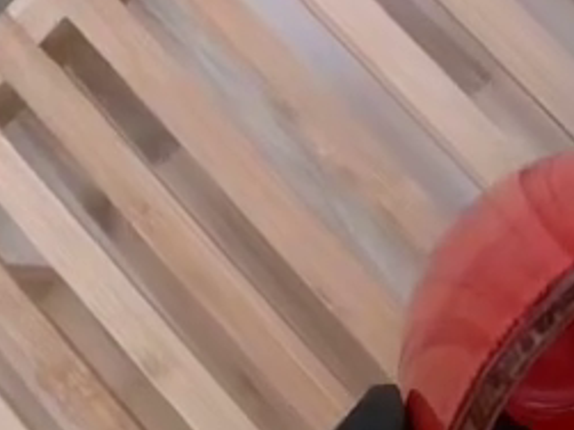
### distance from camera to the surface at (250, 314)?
Roughly 0.216 m.

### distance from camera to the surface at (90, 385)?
Roughly 0.225 m.

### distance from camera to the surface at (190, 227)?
Roughly 0.221 m.

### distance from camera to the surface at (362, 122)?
Roughly 0.214 m.

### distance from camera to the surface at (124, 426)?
Roughly 0.222 m.

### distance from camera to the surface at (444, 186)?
Roughly 0.211 m.

